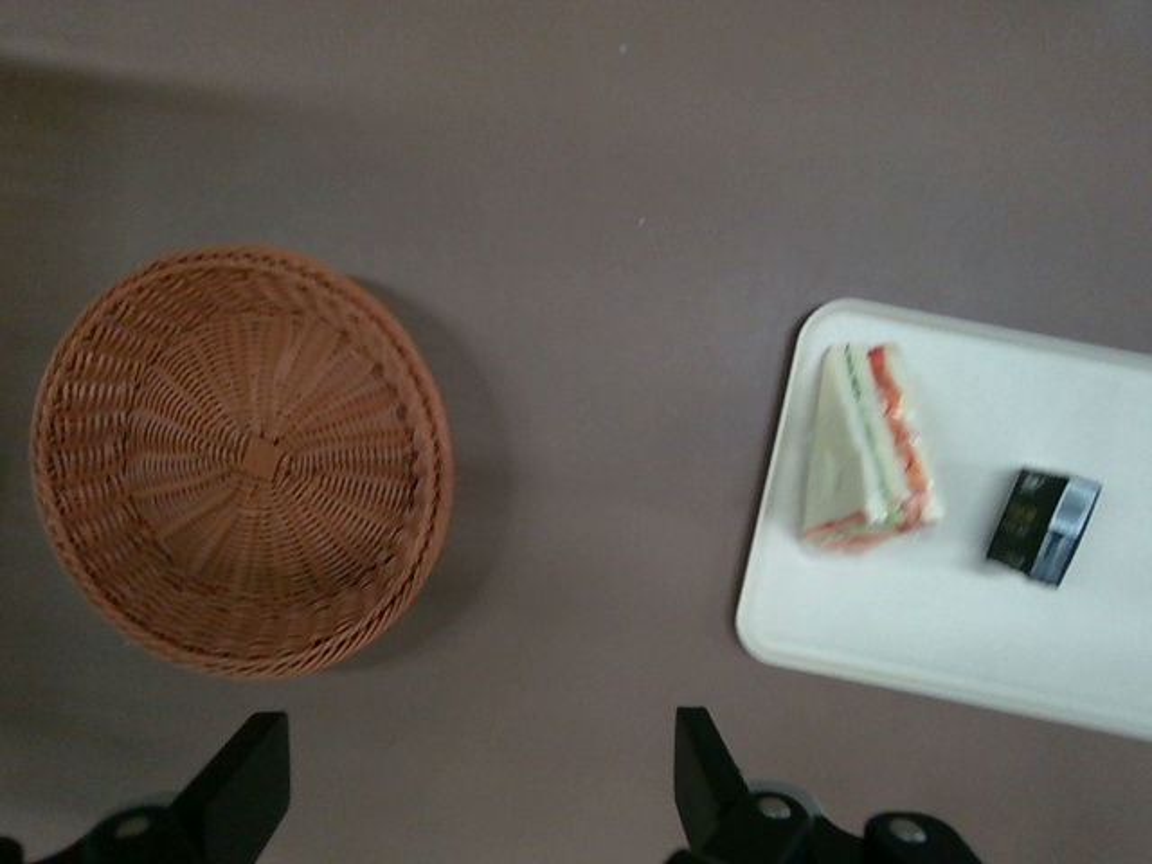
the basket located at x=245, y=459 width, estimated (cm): 29
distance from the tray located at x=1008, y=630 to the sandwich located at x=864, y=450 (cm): 20
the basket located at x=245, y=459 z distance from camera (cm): 51
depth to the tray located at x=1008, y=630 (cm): 51
